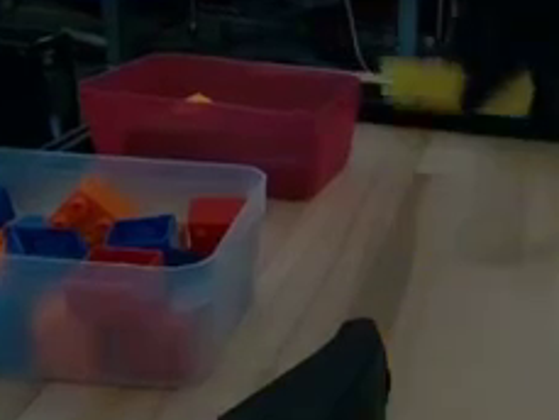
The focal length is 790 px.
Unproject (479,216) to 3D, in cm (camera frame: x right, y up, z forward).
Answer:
(14.2, -0.4, 55.1)

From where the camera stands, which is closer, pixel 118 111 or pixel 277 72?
pixel 118 111

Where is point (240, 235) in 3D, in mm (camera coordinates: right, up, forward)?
(-17, -13, 405)

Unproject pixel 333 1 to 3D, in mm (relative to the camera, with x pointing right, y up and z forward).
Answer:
(229, 860, 3322)

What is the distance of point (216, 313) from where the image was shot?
1.261 feet

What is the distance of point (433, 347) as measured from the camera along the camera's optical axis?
1.323 ft

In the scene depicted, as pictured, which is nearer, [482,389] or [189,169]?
[482,389]

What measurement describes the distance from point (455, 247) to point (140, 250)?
204mm

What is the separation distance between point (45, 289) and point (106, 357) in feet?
0.134

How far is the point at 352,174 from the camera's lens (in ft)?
2.074

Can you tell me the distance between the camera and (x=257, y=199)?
0.429 m

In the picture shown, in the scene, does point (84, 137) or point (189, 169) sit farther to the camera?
point (84, 137)

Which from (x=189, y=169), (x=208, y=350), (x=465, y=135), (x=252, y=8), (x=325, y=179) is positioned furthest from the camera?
(x=252, y=8)

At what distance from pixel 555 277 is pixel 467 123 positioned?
28.6 cm

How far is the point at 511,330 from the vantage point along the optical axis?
1.357ft

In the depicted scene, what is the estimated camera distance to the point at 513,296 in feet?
1.465

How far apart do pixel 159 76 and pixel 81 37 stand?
2.209m

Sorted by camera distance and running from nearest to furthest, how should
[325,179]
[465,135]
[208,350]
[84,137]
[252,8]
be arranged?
[208,350]
[325,179]
[84,137]
[465,135]
[252,8]

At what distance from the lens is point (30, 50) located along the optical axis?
2.404 metres

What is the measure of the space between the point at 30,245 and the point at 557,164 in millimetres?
420

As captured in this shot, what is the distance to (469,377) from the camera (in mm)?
376

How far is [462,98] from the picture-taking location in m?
0.365

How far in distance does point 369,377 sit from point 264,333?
339mm
